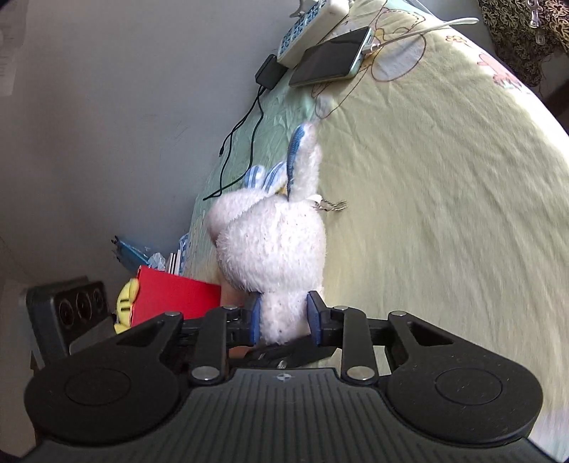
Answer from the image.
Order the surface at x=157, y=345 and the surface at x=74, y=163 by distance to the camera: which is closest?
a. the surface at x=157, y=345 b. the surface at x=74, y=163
a. the surface at x=157, y=345
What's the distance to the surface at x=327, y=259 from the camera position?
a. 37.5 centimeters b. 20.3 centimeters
b. 20.3 centimeters
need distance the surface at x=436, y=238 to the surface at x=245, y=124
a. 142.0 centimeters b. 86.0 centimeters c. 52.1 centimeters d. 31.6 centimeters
c. 52.1 centimeters
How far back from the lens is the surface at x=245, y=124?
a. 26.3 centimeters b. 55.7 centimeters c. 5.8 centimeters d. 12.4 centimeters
b. 55.7 centimeters
